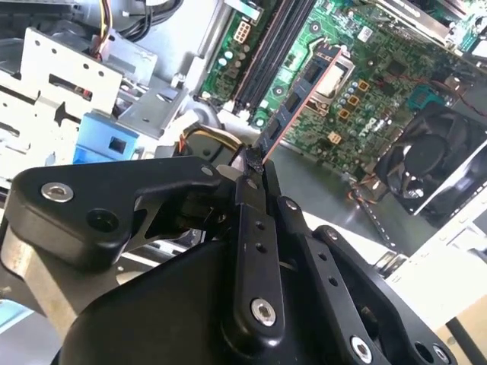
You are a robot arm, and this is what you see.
The real width of the black fan is roughly 4.3 cm.
Between the motherboard and the black fan, the one that lies farther from the camera is the motherboard.
Measured in 3D, the distance from the motherboard at (365,69) to the black fan at (434,151) is 12.3 cm.
